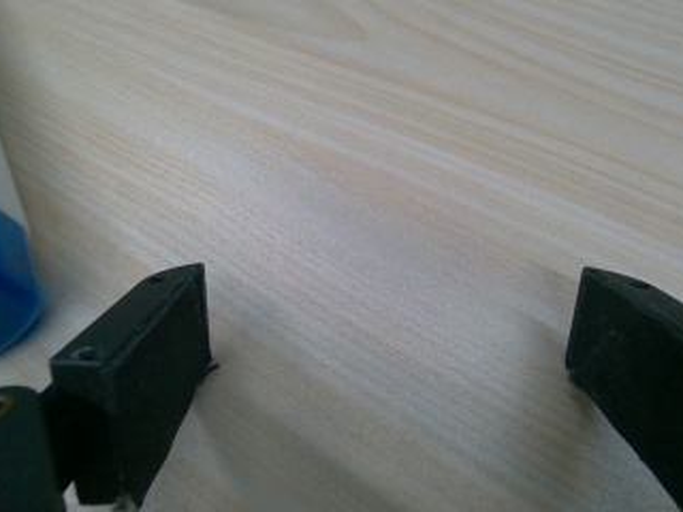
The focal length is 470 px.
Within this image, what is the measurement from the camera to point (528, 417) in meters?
0.098

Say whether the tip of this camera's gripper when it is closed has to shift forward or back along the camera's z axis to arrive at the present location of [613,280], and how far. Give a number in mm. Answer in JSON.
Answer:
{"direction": "back", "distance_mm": 33}

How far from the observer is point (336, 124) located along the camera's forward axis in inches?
5.43

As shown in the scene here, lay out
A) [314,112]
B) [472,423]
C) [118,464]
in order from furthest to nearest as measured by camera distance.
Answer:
[314,112] → [472,423] → [118,464]

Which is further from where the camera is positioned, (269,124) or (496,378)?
(269,124)

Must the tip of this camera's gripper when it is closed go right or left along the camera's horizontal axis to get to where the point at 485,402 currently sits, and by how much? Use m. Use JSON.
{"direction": "right", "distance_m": 0.022}

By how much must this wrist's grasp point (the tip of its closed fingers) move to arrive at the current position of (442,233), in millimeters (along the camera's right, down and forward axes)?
(17, -12, 7)

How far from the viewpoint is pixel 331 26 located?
6.32 inches

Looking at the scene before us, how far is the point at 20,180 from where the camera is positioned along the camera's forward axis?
5.06 inches

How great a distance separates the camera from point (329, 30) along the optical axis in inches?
6.27

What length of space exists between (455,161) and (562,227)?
0.034m

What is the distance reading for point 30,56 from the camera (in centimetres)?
15.4

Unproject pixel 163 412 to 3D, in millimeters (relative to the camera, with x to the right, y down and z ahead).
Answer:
(-28, 24, 72)

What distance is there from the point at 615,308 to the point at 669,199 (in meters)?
0.069

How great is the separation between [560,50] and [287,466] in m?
0.152

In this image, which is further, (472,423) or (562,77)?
(562,77)

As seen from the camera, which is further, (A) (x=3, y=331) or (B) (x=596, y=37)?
(B) (x=596, y=37)

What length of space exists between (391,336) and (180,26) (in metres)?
0.131

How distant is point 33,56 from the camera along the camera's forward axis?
0.504 feet

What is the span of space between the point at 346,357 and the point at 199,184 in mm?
63

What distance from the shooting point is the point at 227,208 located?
0.405 ft

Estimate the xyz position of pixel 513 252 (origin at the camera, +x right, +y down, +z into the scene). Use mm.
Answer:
(43, -1, 117)

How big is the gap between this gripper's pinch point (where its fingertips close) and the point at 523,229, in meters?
0.041

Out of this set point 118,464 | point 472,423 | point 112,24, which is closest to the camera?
point 118,464

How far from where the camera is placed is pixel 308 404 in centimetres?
9.9

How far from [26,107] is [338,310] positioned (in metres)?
0.117

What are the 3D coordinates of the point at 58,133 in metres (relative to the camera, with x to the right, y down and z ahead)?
(-0.084, -0.036, 0.137)
